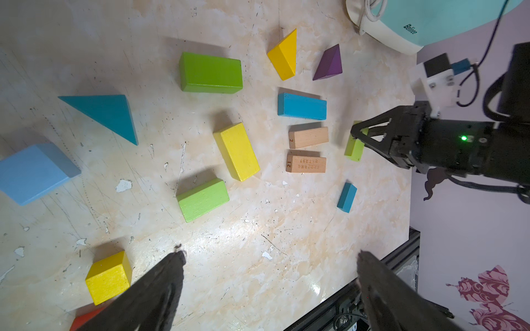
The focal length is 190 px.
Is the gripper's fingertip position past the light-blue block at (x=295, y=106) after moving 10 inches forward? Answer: Yes.
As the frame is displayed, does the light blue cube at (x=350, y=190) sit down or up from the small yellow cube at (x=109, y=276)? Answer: Up.
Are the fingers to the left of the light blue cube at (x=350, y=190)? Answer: Yes.
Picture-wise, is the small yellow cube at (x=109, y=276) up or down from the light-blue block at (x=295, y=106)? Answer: Down.
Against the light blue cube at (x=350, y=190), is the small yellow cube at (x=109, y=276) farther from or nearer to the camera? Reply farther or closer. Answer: Closer.
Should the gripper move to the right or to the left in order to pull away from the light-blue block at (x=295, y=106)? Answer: Left.
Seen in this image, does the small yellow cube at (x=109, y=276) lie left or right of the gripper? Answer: Left.
